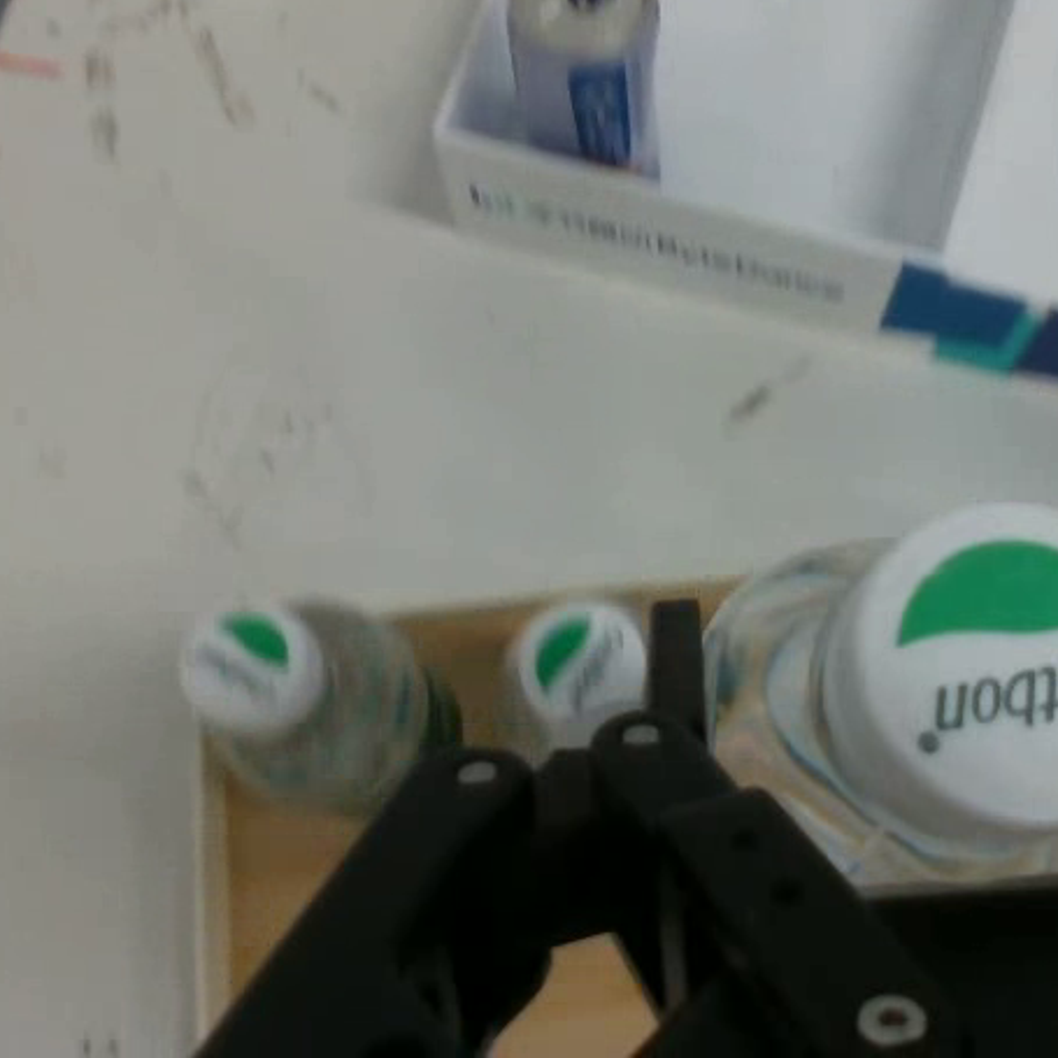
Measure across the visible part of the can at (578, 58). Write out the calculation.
Physical size ≈ 4.6 cm
Edges: (512, 58), (651, 60)
Size in the image = sqrt((651 - 512)^2 + (60 - 58)^2) = 139 px
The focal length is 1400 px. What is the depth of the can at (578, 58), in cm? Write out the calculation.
Depth = focal length * physical size / size in the image = 1400 * 4.6 / 139 = 46.3 cm
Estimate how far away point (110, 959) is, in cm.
50.9
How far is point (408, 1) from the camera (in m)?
0.615
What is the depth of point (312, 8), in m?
0.614
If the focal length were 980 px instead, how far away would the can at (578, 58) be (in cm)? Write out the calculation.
Depth = focal length * physical size / size in the image = 980 * 4.6 / 139 = 32.4 cm
